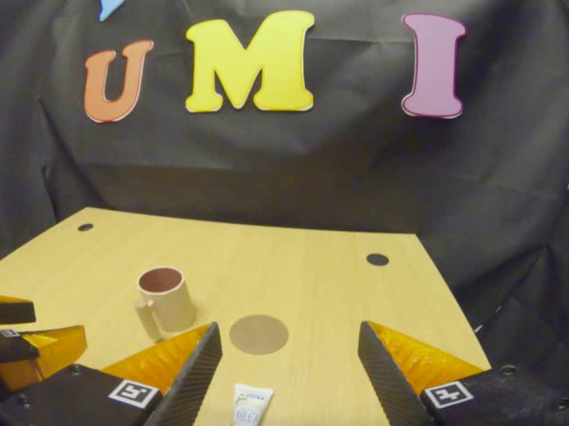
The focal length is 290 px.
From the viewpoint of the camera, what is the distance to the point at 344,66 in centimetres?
57.4

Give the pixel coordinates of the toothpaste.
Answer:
(245,414)

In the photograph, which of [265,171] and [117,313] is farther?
[265,171]

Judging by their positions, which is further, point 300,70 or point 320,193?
point 320,193

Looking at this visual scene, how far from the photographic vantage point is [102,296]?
1.378 feet

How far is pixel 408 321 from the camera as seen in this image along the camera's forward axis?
405 mm

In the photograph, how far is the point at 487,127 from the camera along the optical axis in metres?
0.538

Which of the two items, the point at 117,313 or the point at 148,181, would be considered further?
the point at 148,181

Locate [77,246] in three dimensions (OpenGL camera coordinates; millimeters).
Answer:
(-535, -104, -575)

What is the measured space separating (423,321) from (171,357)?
1.428 feet

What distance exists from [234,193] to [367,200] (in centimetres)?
35.6

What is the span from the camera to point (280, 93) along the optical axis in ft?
2.099

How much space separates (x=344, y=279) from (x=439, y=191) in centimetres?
37.5

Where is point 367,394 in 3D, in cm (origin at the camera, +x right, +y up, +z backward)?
(10.2, -26.5, -27.6)

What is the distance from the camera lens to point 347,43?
21.55 inches

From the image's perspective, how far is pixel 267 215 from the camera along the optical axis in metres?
0.782

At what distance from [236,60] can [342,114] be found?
32.2 centimetres

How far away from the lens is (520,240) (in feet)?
1.885
